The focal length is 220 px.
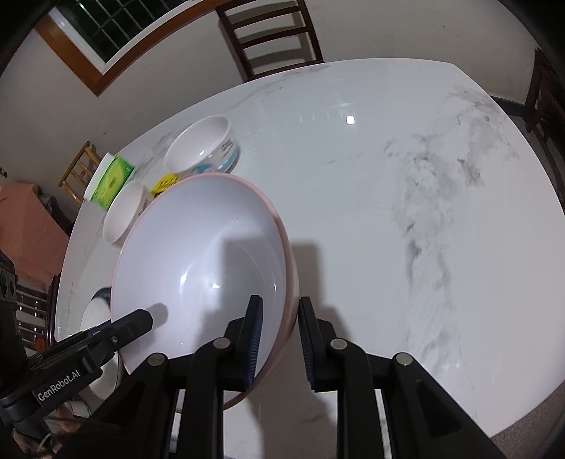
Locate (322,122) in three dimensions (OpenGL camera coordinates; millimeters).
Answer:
(65, 183, -285)

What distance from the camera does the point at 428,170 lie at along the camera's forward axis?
0.203 meters

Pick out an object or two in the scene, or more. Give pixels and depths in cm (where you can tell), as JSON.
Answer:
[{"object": "dark wooden chair", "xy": [272, 39]}, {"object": "white marble-look tabletop", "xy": [388, 177], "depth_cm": 21.7}]

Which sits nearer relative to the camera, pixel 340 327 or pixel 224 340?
pixel 224 340

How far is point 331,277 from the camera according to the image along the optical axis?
7.85 inches

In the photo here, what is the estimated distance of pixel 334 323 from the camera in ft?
0.599

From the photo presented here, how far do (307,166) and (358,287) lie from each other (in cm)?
16.0

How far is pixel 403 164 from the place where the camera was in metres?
0.217

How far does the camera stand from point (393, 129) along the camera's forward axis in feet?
0.787

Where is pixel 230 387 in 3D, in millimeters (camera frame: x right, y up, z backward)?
(-17, -50, -62)

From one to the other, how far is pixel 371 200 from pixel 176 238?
0.642 feet

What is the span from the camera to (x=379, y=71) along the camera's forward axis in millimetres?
305

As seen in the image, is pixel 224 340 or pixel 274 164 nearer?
pixel 224 340

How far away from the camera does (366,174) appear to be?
0.228m

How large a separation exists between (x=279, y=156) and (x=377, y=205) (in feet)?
0.488

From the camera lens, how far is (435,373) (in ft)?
0.428

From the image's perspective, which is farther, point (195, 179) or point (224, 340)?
point (195, 179)

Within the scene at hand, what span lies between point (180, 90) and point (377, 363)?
50.60 inches
